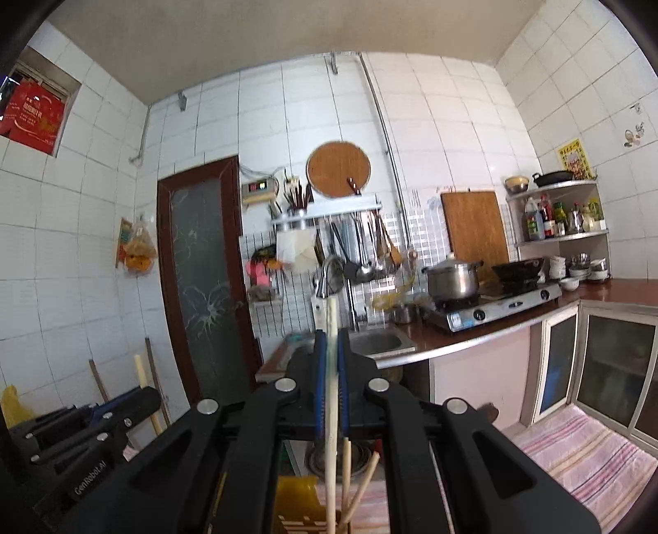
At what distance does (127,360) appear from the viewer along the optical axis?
1.169m

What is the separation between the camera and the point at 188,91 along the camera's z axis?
4.716 feet

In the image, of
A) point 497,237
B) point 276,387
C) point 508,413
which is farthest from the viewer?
point 497,237

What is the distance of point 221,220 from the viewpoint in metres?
1.436

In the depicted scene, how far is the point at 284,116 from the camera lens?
1.430 m

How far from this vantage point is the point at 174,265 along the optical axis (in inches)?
57.02

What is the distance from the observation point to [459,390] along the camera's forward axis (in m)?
0.844

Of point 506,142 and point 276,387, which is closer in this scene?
point 276,387

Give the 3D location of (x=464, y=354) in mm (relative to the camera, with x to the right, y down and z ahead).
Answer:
(513, 324, 836)

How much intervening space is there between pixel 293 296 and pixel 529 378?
1344mm

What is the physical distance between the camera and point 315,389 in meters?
0.074

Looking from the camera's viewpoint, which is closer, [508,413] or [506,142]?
[508,413]

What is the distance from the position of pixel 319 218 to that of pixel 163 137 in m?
1.436

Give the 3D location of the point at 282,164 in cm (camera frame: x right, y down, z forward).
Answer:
(-28.9, -63.4, 142.4)

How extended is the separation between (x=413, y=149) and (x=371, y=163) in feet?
0.999

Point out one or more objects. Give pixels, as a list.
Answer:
- yellow holder [294,505]
- long pale chopstick [331,411]

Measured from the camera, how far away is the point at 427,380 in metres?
0.829

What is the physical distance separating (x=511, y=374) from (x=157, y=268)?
2.148 m
